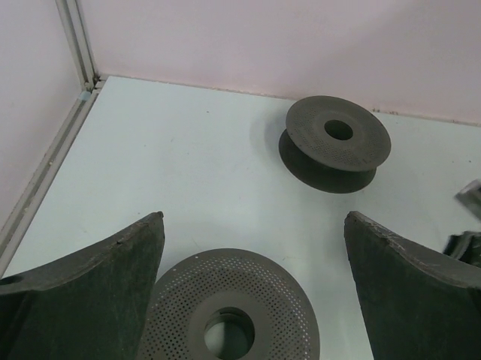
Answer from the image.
> If this photo were printed on thin paper and viewed through the back against a light, would the big spool at (334, 146) appear to the right or left of the dark grey perforated spool at (228, 277)?
Left
> Which fits the blank to make this true, closer to or farther from: 'the dark grey perforated spool at (228, 277) is ___ the camera than the big spool at (334, 146)'?
Closer to
> If a caption for this image read 'the big spool at (334, 146) is on the right, the dark grey perforated spool at (228, 277) is on the left', would the caption contain an error?
No
